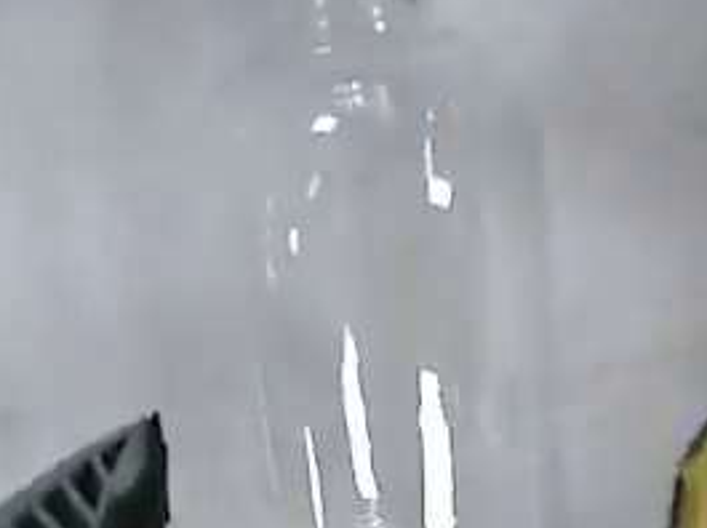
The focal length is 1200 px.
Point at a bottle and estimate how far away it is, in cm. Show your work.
Location: (401, 342)
Opposite edges: (259, 366), (547, 348)
Span in the image = √((547 − 259)² + (366 − 348)²) = 289 px
True span ≈ 4.5 cm
Distance from the camera = focal length × true span ÷ span in the image = 1200 × 4.5 ÷ 289 = 18.7 cm
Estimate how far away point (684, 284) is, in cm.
18.5
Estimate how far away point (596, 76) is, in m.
0.174
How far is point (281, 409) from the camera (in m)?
0.185
